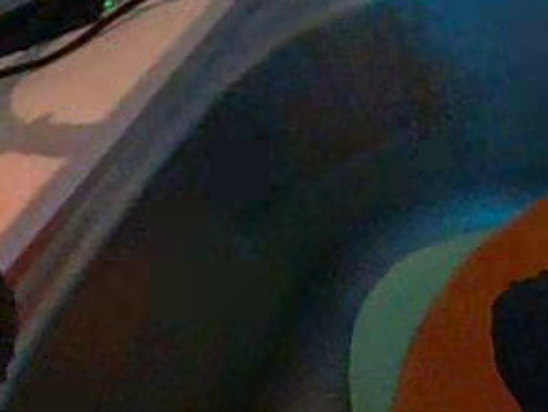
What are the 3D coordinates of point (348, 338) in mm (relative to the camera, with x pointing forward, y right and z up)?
(431, 42, -76)

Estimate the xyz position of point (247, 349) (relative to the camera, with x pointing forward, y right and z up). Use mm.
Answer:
(391, -14, -75)

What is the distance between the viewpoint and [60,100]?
0.470m

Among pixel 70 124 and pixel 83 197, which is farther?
pixel 70 124

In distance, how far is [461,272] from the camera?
0.378 metres

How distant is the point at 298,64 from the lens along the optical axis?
0.412 metres

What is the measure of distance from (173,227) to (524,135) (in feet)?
0.666

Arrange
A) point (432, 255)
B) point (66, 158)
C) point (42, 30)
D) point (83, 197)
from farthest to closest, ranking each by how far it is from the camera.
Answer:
1. point (42, 30)
2. point (432, 255)
3. point (66, 158)
4. point (83, 197)

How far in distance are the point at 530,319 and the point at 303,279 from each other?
33.8 centimetres

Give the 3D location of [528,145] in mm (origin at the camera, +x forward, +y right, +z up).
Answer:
(425, 139, 33)

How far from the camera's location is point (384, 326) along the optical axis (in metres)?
0.424

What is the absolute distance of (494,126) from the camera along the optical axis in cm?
42.5

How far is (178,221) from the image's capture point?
0.358 metres

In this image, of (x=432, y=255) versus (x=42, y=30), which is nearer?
(x=432, y=255)

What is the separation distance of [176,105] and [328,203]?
10.8cm

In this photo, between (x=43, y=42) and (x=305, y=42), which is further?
(x=43, y=42)

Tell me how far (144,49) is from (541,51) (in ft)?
0.768

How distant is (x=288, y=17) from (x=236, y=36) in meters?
0.032

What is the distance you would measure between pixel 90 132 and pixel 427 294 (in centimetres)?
20.9

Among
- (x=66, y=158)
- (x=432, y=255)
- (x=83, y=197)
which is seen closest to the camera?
(x=83, y=197)

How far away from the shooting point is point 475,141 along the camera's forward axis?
43.3cm

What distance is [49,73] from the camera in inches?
20.48

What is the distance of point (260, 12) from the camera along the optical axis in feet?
1.450
